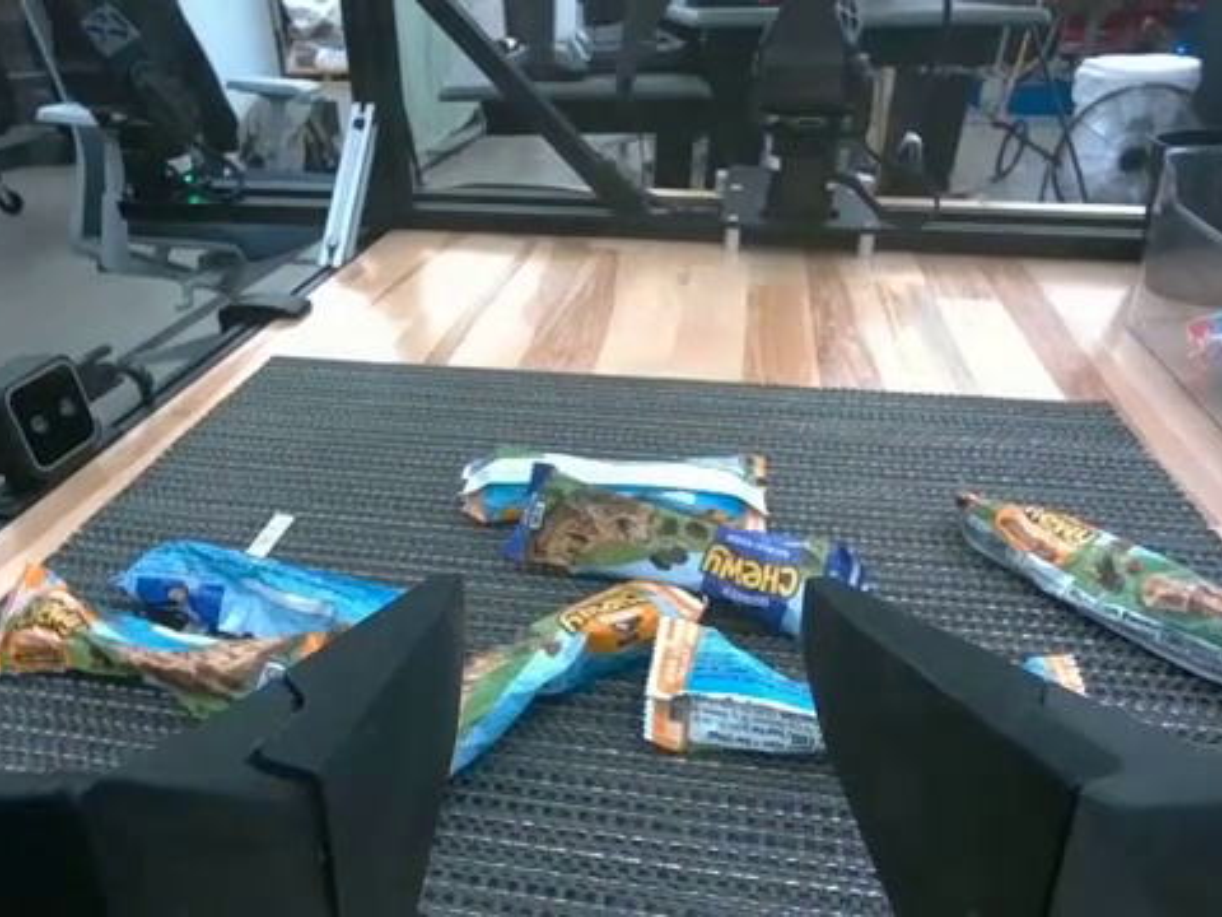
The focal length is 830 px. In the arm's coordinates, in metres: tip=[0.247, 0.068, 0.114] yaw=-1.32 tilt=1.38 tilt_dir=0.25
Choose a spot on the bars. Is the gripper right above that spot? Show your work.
Bars: at (724, 699)
Where the gripper would land: below the image
Gap right in the image ~ 0.041 m
Gap up in the image ~ 0.093 m
Image right, in the arm's axes = (cos(yaw), sin(yaw)) = (cos(-1.32), sin(-1.32)) = (0.248, -0.969)
Image up, in the arm's axes = (-sin(yaw), cos(yaw)) = (0.969, 0.248)
Move = gap right * image right + gap up * image up = 0.041 * (0.248, -0.969) + 0.093 * (0.969, 0.248) = (0.100, -0.017) m
New position = tip + move = (0.247, 0.068) + (0.100, -0.017) = (0.347, 0.051) m
Distance to move = sqrt(0.100**2 + (-0.017)**2) = 0.101 m
Lined up (within 0.02 m)? 0.101 >= 0.02, so no
